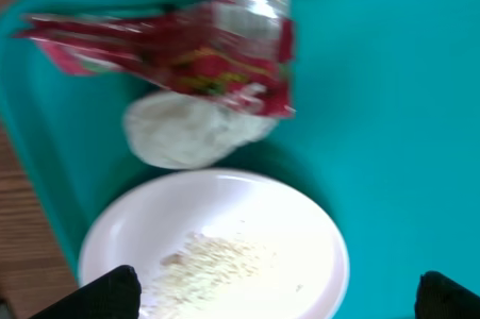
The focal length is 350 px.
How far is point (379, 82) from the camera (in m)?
0.216
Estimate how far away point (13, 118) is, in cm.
18.9
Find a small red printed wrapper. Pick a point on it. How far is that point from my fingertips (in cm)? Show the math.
Where the fingertips would meet: at (276, 285), depth ≈ 9.5 cm
Small red printed wrapper: at (211, 50), depth ≈ 17.0 cm
Ahead = object depth − fingertip depth = 17.0 − 9.5 = 7.5 cm
Right of the fingertips ≈ -3.3 cm
Down from the fingertips ≈ -8.9 cm
Straight-line distance = √(ahead² + right² + down²) = √(7.5² + (-3.3)² + (-8.9)²) = 12.1 cm
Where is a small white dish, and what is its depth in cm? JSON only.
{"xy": [209, 202], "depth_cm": 22.9}
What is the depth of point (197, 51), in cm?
17.0
